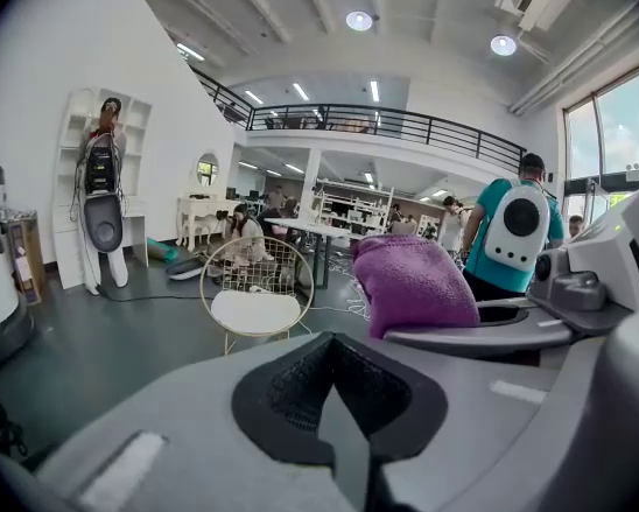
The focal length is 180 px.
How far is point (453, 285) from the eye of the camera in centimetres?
9.9

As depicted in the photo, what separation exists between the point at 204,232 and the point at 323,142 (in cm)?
335.4

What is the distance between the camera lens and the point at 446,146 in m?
3.125

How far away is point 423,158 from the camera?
3229 mm

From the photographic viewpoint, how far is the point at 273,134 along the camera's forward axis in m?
4.221

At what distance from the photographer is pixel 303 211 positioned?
438.6 cm

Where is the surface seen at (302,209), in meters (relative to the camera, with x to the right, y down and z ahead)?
(-0.437, -1.191, 4.388)

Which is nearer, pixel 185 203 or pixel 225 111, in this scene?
pixel 185 203

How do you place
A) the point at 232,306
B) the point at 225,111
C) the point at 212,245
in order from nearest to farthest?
the point at 232,306, the point at 212,245, the point at 225,111

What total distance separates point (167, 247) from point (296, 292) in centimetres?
175.2

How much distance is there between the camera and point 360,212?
4.254 meters

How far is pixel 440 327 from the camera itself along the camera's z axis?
8.9 cm

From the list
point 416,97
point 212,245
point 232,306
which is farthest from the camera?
point 416,97

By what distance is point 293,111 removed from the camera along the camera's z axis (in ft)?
13.698

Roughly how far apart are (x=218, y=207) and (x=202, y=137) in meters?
1.140

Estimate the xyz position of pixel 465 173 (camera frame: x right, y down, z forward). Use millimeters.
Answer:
(3268, -1843, 2980)

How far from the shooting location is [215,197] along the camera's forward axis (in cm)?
273.5

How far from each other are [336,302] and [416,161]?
3.620 m

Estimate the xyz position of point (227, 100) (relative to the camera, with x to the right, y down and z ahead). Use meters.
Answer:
(-2.643, -4.324, 3.647)

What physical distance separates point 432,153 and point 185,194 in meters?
4.789

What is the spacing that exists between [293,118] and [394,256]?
562.5 centimetres

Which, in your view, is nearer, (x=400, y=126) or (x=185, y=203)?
(x=185, y=203)

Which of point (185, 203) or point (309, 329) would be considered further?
point (185, 203)
